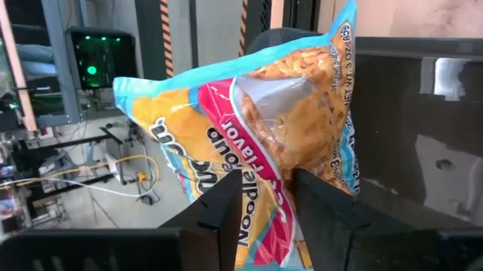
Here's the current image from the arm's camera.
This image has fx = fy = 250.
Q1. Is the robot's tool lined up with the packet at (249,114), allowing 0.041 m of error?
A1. Yes.

